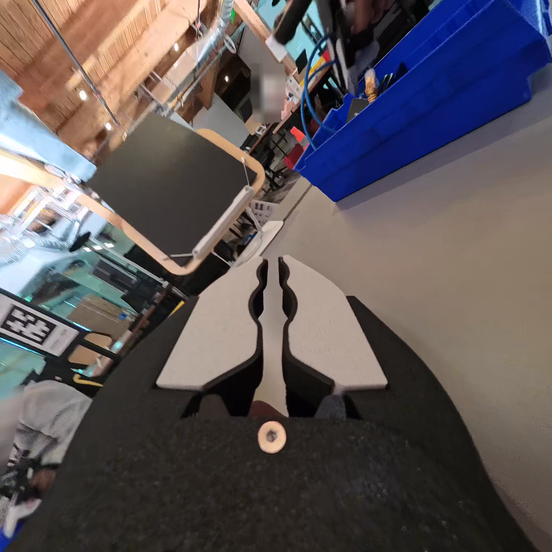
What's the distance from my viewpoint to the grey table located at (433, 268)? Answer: It's roughly 8.1 inches from the lens.
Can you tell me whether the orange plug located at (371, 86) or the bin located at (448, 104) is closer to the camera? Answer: The bin is closer.
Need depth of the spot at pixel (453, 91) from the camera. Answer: I'd estimate 9.7 inches.
